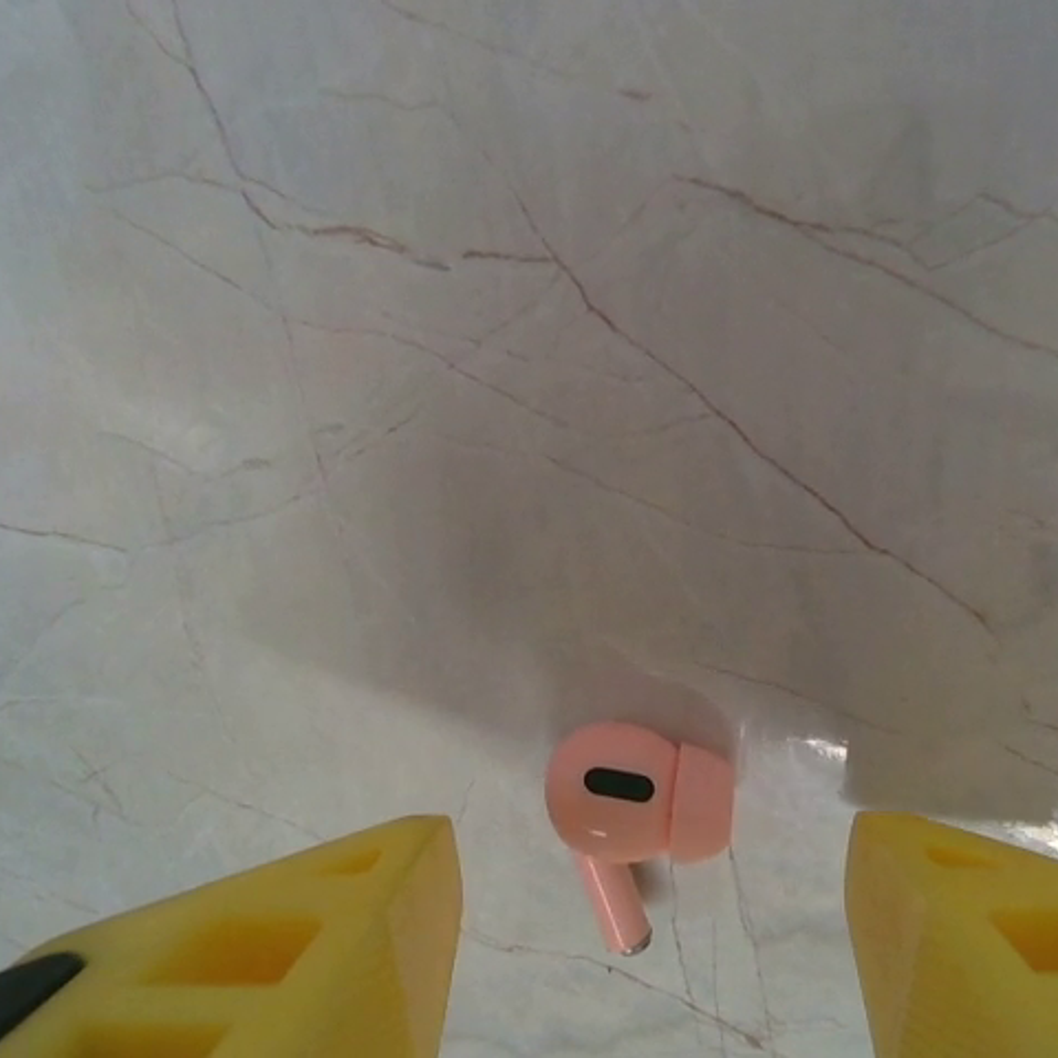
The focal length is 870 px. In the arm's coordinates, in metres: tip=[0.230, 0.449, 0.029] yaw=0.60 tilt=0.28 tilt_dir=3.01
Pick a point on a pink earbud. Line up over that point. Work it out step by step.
Pink earbud: at (640, 805)
Where the gripper would land: (651, 851)
Gap right in the picture ≈ -0.002 m
Gap up in the picture ≈ 0.005 m
Picture right, in the arm's axes = (cos(yaw), sin(yaw)) = (cos(0.60), sin(0.60)) = (0.825, 0.565)
Picture up, in the arm's axes = (-sin(yaw), cos(yaw)) = (-0.565, 0.825)
Move = gap right · picture right + gap up · picture up = -0.002 · (0.825, 0.565) + 0.005 · (-0.565, 0.825) = (-0.004, 0.003) m
Goal = tip + move = (0.230, 0.449) + (-0.004, 0.003) = (0.226, 0.452) m
Length of the move = √((-0.004)² + 0.003²) = 0.005 m
Lined up to begin with (within 0.02 m)? 0.005 < 0.02, so yes
